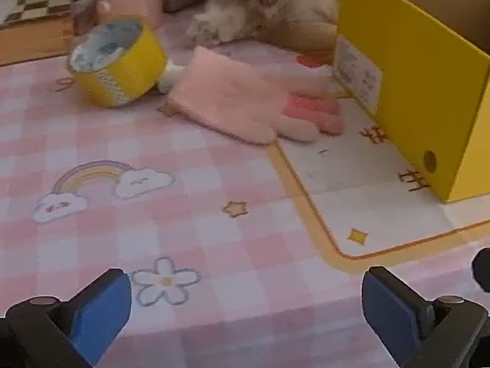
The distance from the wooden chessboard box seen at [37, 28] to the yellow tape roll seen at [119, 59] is 18 cm.
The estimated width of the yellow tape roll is 8 cm.
